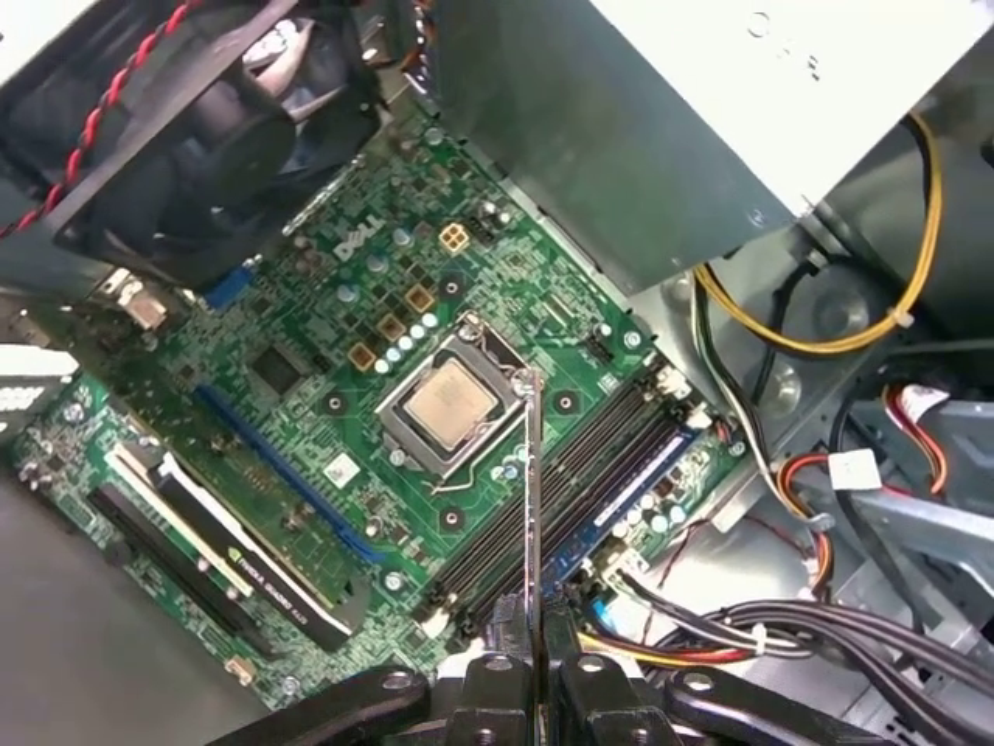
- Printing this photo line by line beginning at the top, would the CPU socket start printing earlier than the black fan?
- No
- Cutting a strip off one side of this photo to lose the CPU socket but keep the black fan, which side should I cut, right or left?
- Right
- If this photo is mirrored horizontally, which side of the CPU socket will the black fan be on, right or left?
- Right
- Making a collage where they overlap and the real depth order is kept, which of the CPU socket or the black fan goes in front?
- The black fan
